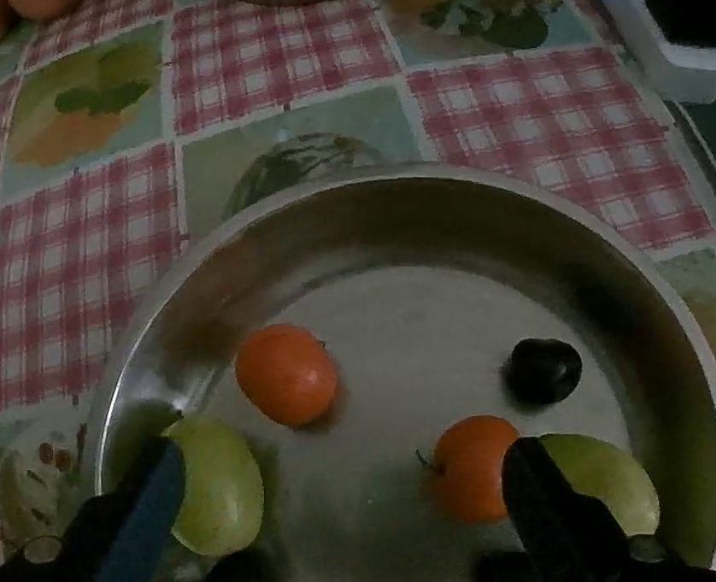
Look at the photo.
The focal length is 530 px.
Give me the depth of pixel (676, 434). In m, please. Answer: Pixel (676, 434) sits about 0.165 m away.
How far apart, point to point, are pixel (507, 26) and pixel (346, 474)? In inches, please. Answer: I'd say 9.9 in.
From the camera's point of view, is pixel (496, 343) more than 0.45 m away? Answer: no
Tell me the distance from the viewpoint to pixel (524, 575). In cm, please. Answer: About 15.1 cm from the camera.
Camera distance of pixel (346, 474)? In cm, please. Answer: Looks like 18.9 cm.
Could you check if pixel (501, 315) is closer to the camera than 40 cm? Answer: yes
